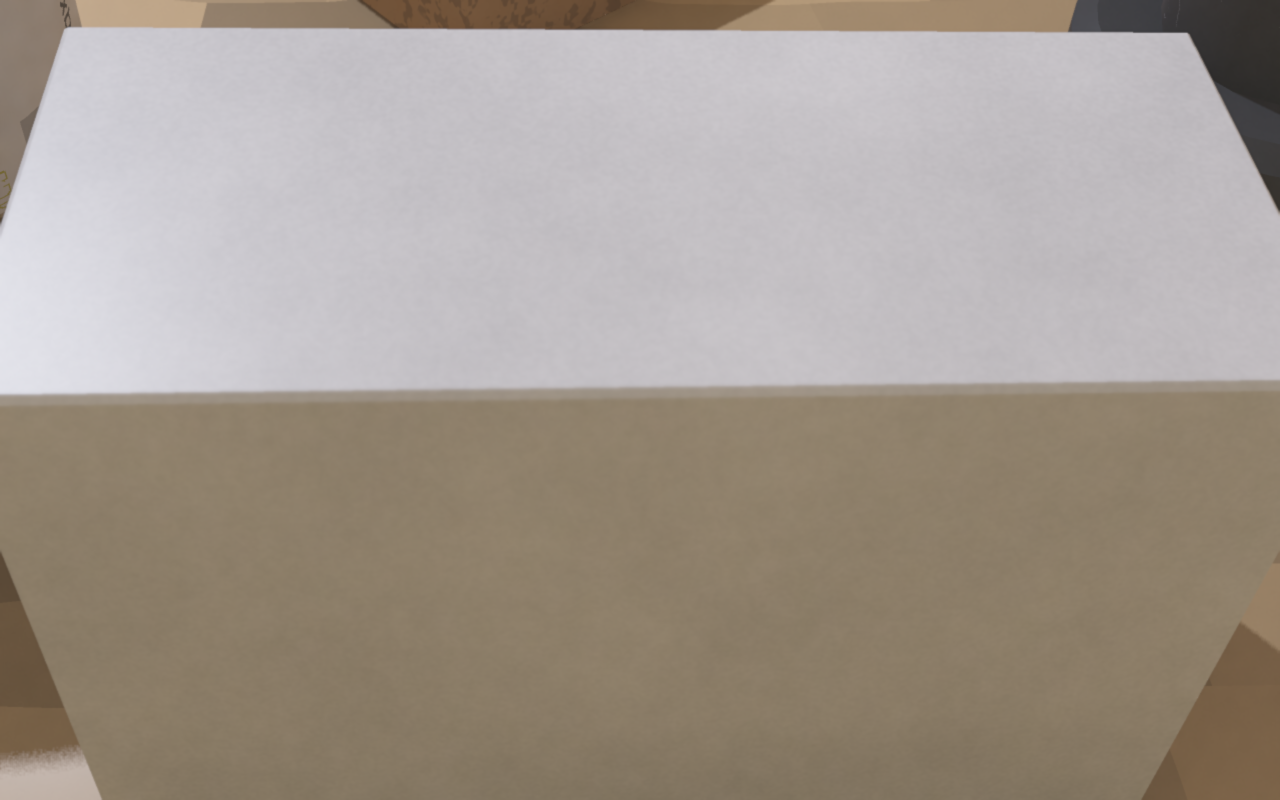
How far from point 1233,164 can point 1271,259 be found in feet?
0.055

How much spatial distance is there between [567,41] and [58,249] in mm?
67

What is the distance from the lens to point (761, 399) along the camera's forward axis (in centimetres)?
16.0

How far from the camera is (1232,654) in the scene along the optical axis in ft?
0.812

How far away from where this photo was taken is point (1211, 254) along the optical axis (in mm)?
177

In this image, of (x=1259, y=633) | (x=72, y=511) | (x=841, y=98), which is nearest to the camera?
(x=72, y=511)

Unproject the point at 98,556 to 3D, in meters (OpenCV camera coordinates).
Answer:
(-0.059, 0.017, 0.173)

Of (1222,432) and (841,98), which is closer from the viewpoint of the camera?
(1222,432)

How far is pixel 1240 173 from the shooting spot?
187 mm

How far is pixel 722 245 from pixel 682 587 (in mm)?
40

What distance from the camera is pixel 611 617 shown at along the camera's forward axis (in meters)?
0.186

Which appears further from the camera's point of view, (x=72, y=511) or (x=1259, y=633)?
(x=1259, y=633)

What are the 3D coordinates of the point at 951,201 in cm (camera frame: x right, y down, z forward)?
(3.5, -2.3, 18.1)

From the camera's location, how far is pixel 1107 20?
0.304 m

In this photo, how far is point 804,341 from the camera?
0.540 feet

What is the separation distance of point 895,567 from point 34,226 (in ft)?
0.335

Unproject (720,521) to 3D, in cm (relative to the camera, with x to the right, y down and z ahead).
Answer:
(0.9, 1.3, 17.4)

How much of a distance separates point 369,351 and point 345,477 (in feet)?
0.046

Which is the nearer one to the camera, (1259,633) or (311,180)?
(311,180)

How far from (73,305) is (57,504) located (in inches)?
0.82

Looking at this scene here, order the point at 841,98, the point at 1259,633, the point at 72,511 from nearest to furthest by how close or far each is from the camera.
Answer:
1. the point at 72,511
2. the point at 841,98
3. the point at 1259,633

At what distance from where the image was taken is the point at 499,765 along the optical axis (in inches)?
8.26

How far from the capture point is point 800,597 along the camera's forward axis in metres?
0.186
